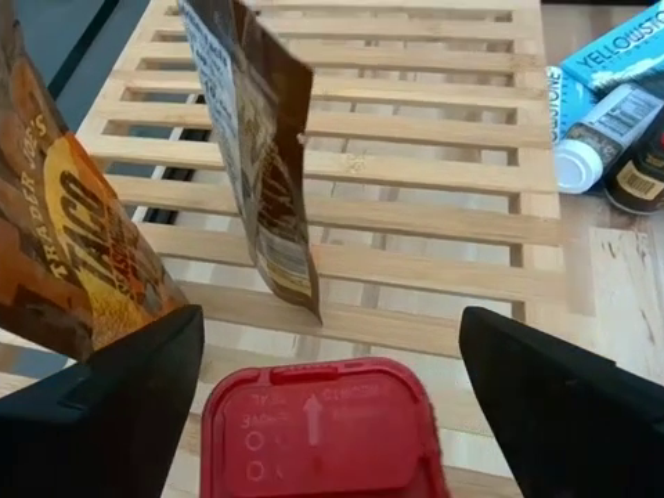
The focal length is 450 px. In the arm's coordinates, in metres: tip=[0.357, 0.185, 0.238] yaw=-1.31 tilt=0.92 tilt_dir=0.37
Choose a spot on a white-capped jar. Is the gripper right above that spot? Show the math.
White-capped jar: at (595, 139)
Spot straight below the gripper: (337, 404)
Error right in the image ≈ 0.215 m
Error up in the image ≈ 0.224 m
Image right, in the arm's axes = (cos(yaw), sin(yaw)) = (cos(-1.31), sin(-1.31)) = (0.258, -0.966)
Image up, in the arm's axes = (-sin(yaw), cos(yaw)) = (0.966, 0.258)
Move = error right × image right + error up × image up = 0.215 × (0.258, -0.966) + 0.224 × (0.966, 0.258) = (0.272, -0.150) m
Goal = tip + move = (0.357, 0.185) + (0.272, -0.150) = (0.629, 0.035) m
Distance to move = √(0.272² + (-0.150)²) = 0.311 m
Lined up (within 0.02 m)? 0.311 ≥ 0.02, so no
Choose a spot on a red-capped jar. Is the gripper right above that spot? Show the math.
Red-capped jar: at (318, 425)
Spot straight below the gripper: (337, 404)
Error right in the image ≈ -0.001 m
Error up in the image ≈ -0.024 m
Image right, in the arm's axes = (cos(yaw), sin(yaw)) = (cos(-1.31), sin(-1.31)) = (0.258, -0.966)
Image up, in the arm's axes = (-sin(yaw), cos(yaw)) = (0.966, 0.258)
Move = error right × image right + error up × image up = -0.001 × (0.258, -0.966) + (-0.024) × (0.966, 0.258) = (-0.023, -0.005) m
Goal = tip + move = (0.357, 0.185) + (-0.023, -0.005) = (0.334, 0.180) m
Distance to move = √((-0.023)² + (-0.005)²) = 0.024 m
Lined up (within 0.02 m)? 0.024 ≥ 0.02, so no
